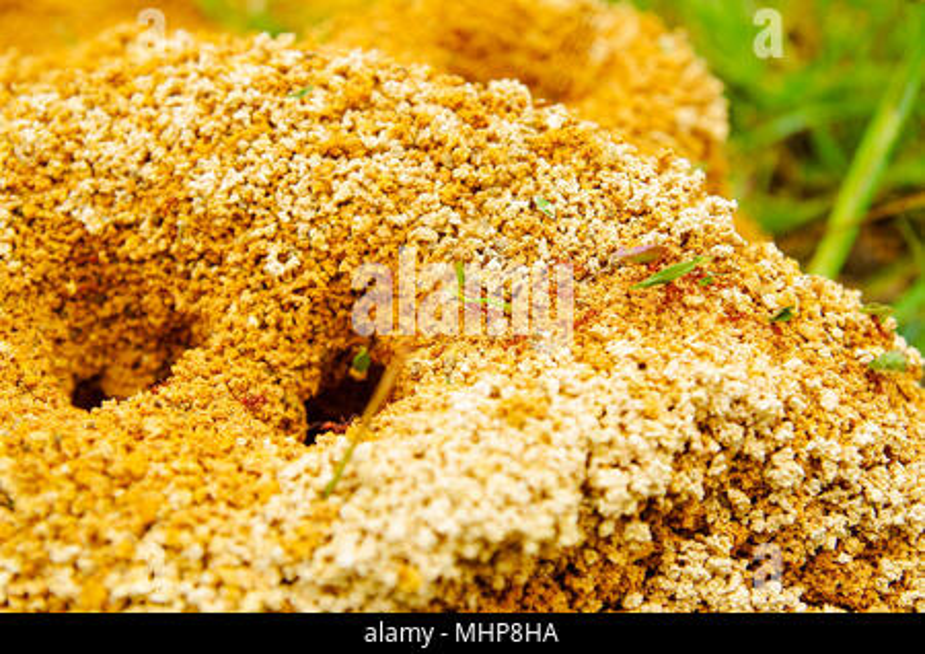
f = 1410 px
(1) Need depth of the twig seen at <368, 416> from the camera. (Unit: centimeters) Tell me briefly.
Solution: The distance between the lens and the twig seen at <368, 416> is 21.5 cm.
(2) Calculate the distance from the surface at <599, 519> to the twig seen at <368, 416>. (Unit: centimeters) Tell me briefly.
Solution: distance from the surface at <599, 519> to the twig seen at <368, 416> is roughly 3.9 cm
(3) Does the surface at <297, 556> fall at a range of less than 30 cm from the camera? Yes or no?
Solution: yes
